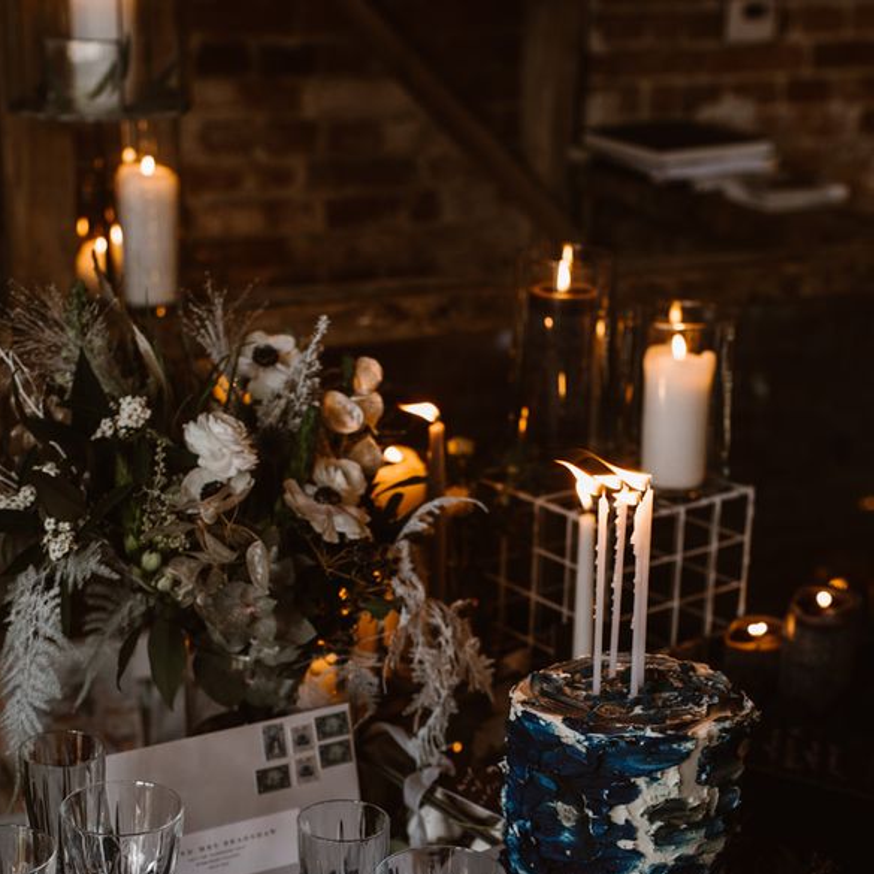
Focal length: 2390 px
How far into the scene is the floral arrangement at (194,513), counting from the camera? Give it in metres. 1.574
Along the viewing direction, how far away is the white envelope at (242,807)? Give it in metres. 1.597
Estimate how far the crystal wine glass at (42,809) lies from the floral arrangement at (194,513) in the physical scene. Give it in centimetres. 21.7
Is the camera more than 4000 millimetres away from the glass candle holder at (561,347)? Nope.
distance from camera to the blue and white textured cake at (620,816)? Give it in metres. 1.429
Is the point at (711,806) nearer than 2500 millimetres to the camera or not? Yep.
